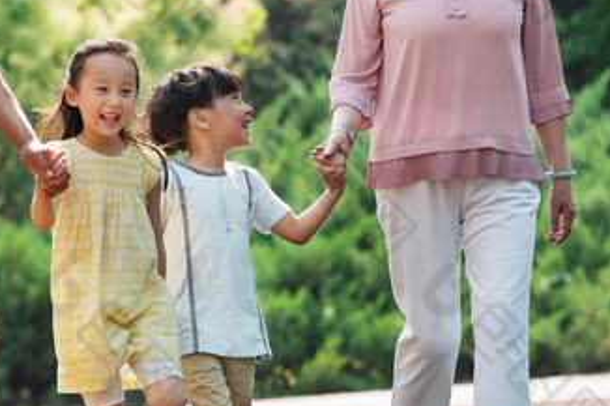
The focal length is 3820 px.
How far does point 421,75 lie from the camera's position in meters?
10.9

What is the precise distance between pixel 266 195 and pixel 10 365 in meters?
14.8

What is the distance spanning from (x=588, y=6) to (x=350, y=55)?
1590 inches

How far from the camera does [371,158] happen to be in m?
11.4

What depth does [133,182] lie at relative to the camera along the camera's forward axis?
1082 cm

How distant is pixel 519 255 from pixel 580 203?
744 inches

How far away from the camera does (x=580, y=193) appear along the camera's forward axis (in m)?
29.9

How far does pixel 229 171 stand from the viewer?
37.6ft

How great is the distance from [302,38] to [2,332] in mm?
14231

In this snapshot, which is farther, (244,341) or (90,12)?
(90,12)

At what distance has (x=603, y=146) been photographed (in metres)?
31.7

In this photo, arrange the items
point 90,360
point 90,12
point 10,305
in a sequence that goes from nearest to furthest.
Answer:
point 90,360 → point 10,305 → point 90,12

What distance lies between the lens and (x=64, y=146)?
1074 cm

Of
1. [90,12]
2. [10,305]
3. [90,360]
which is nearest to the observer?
[90,360]

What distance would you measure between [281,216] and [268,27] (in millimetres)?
29394

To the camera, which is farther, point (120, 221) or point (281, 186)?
point (281, 186)

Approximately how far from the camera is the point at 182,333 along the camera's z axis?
10.9m

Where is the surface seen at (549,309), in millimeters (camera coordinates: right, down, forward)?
(1828, 799, 28619)

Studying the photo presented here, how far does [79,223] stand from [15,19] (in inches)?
759

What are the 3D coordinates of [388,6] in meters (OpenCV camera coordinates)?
(0.24, -0.57, 11.09)

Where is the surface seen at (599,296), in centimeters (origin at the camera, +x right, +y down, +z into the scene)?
(217, 69, 2809)

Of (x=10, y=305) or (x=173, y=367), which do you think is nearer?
(x=173, y=367)

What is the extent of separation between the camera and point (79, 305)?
34.7ft
